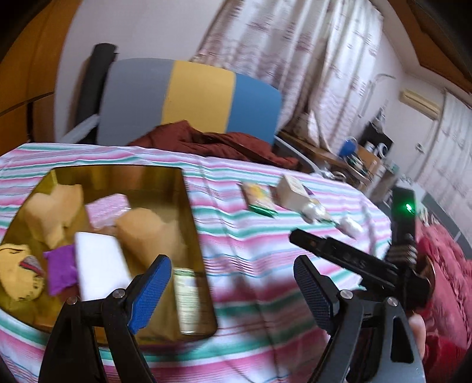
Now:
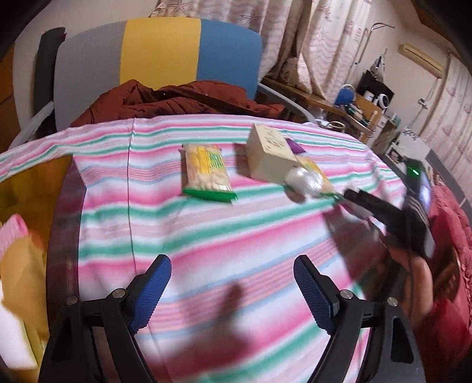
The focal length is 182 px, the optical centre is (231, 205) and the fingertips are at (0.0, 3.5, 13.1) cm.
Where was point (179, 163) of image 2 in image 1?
[239, 192]
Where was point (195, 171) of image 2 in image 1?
[254, 197]
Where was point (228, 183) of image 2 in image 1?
[273, 207]
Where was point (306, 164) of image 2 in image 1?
[315, 202]
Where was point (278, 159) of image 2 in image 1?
[299, 196]
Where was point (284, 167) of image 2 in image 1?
[302, 201]
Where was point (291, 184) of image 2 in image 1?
[305, 213]
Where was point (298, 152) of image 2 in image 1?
[309, 194]
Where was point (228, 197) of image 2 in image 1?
[273, 214]
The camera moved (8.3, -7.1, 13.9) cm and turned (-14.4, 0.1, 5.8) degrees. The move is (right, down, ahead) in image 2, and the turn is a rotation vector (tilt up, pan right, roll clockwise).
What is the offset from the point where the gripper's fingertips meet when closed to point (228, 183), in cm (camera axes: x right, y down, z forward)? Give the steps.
In image 1: (273, 207)
Lens distortion: small
With the camera's turn undone = (273, 207) rotated by (14.4, -0.1, -5.8) degrees = (272, 156)
Parallax in x = 272 - 228 = 44 px
Pixels from centre = 272 - 231 = 41 px
Depth = (focal length · move right - pixels from centre · move ahead) / parallax = (182 · 8.3 - 41 · 13.9) / 44 = (1510.6 - 569.9) / 44 = 940.7 / 44 = 21.4 cm
Right of the camera = (x - centre x) · depth / focal length = (228 - 231) · 21.4 / 182 = -0.4 cm
Down from the camera = (y - centre y) · depth / focal length = (183 - 205) · 21.4 / 182 = -2.6 cm
Offset = (right, down, depth) - fingertips = (-0.4, -2.6, 21.4) - (0.0, 3.5, 13.1) = (-0.4, -6.1, 8.3) cm
Would the fingertips close on that exact spot? no
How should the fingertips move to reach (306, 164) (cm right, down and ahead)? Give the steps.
In image 1: (315, 202)
Lens distortion: too large to triangulate
Depth ≈ 29.4 cm
Right of the camera ≈ 13.2 cm
Down from the camera ≈ -7.2 cm
Offset = (right, down, depth) - fingertips = (13.2, -7.2, 29.4) - (0.0, 3.5, 13.1) = (13.2, -10.7, 16.3) cm
Would the fingertips close on that exact spot? no
